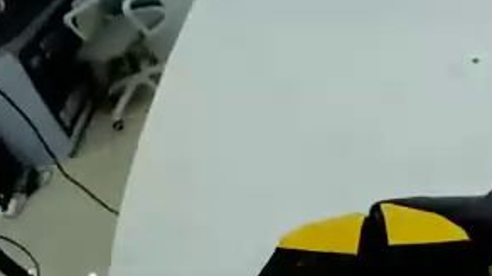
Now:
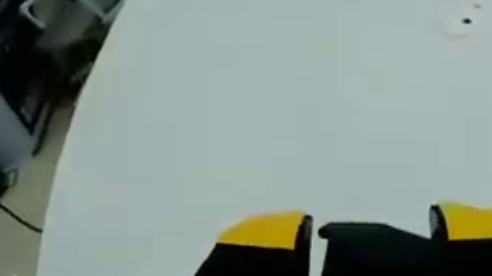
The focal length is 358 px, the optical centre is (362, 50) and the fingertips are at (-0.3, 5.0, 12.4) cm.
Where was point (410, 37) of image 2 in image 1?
[433, 71]
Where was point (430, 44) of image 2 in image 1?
[448, 77]
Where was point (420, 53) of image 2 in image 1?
[440, 83]
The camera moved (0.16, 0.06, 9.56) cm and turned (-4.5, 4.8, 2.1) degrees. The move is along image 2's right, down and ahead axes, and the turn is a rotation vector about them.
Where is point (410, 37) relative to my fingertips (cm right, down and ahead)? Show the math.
Match in image 1: (433, 71)
Lens distortion: too large to triangulate
Depth by eye ≈ 37.3 cm
Right of the camera = (x - centre x) * depth / focal length = (410 - 362) * 37.3 / 358 = 5.0 cm
Down from the camera = (y - centre y) * depth / focal length = (37 - 50) * 37.3 / 358 = -1.4 cm
From the fingertips = (right, down, depth) - fingertips = (5.0, -1.4, 37.3) - (-0.3, 5.0, 12.4) = (5.3, -6.4, 24.9) cm
Would the fingertips close on that exact spot? no
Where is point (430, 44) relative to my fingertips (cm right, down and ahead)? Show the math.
Match in image 1: (448, 77)
Lens distortion: too large to triangulate
Depth by eye ≈ 35.8 cm
Right of the camera = (x - centre x) * depth / focal length = (430 - 362) * 35.8 / 358 = 6.8 cm
Down from the camera = (y - centre y) * depth / focal length = (44 - 50) * 35.8 / 358 = -0.6 cm
From the fingertips = (right, down, depth) - fingertips = (6.8, -0.6, 35.8) - (-0.3, 5.0, 12.4) = (7.1, -5.6, 23.4) cm
Would the fingertips close on that exact spot? no
